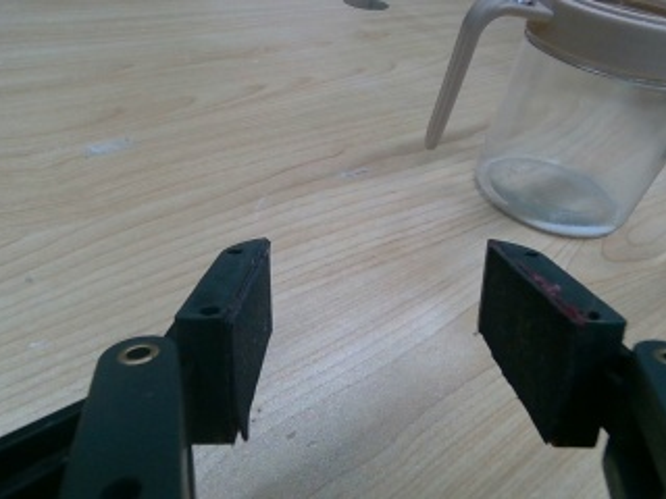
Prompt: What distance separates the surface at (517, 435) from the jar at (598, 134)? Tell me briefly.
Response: Straight line: 12.5 cm.

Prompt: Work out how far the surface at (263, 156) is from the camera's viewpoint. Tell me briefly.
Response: 23.8 cm, roughly.

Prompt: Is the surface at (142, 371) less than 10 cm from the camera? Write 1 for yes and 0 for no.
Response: 1

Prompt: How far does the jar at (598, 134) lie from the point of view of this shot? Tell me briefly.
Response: About 18.3 cm from the camera.

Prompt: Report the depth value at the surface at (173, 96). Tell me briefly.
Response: Close to 27.9 cm.

